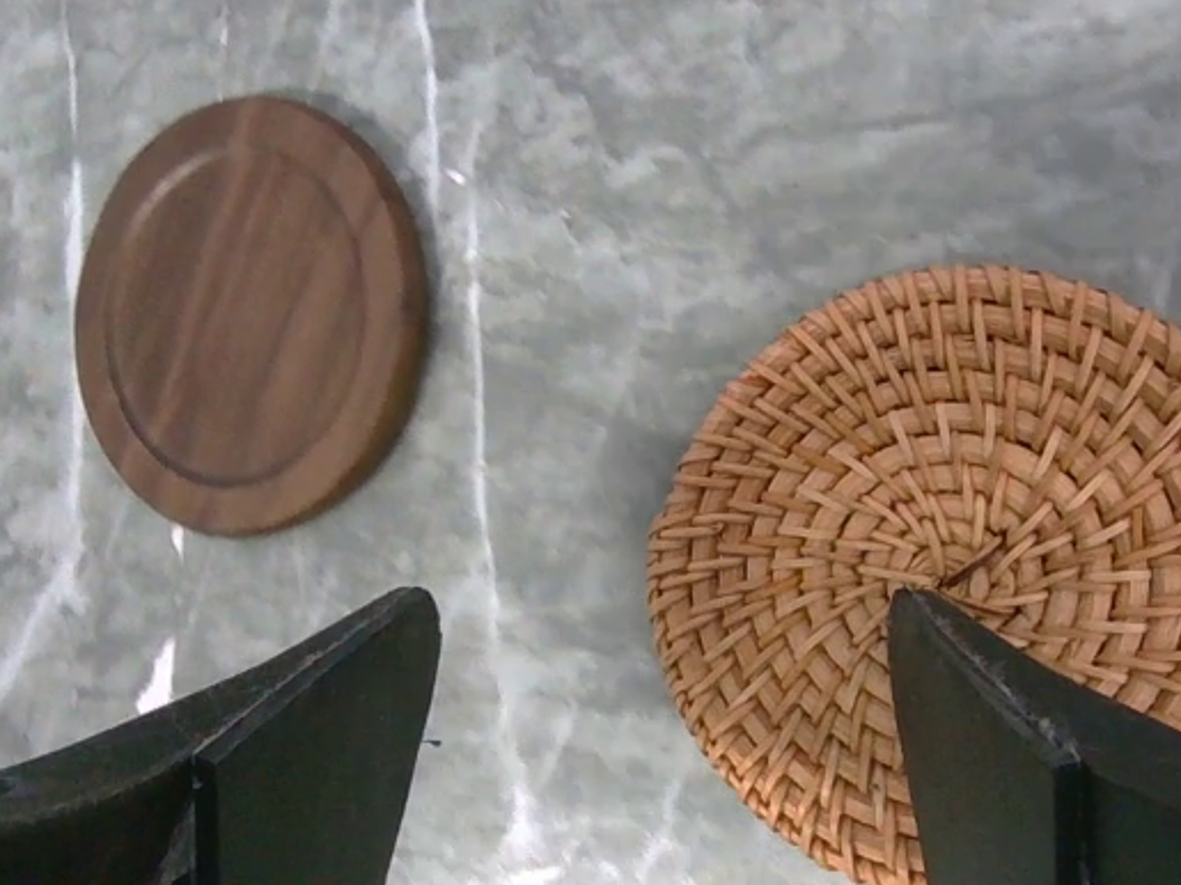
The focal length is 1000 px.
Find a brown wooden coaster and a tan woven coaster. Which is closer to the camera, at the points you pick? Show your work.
Brown wooden coaster: at (253, 273), depth ≈ 20.2 cm
Tan woven coaster: at (982, 443), depth ≈ 15.0 cm
Comparison: 15.0 < 20.2
Answer: tan woven coaster
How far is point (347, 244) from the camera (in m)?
0.193
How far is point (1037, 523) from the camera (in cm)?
14.7
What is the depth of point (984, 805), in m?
0.098
